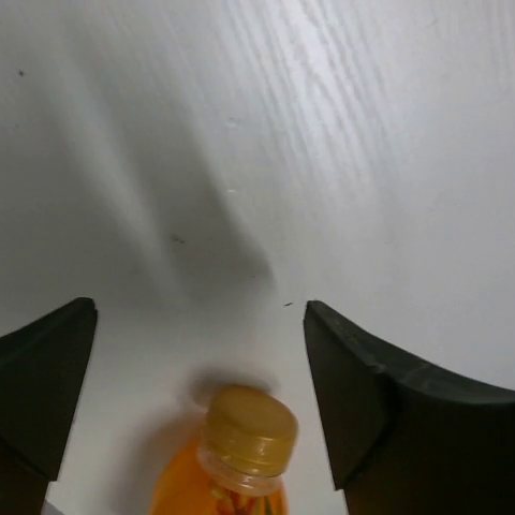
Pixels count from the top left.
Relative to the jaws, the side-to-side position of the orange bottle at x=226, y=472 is 1.1 cm right.
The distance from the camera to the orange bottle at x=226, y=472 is 16.8 cm.
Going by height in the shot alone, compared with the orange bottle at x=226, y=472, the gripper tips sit higher.
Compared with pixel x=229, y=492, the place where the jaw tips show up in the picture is higher.
